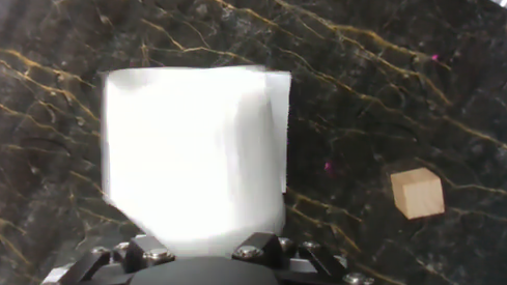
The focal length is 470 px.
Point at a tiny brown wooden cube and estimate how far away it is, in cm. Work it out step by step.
Position in the image: (417, 183)
Edge pixels: (413, 170), (422, 216)
Apparent size = √((422 - 413)² + (216 - 170)²) = 47 px
Real size ≈ 3.6 cm
Distance from the camera = focal length · real size / apparent size = 470 · 3.6 / 47 = 36.0 cm
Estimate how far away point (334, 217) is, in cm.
39.7
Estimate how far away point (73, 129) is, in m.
0.394
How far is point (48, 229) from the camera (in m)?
0.409
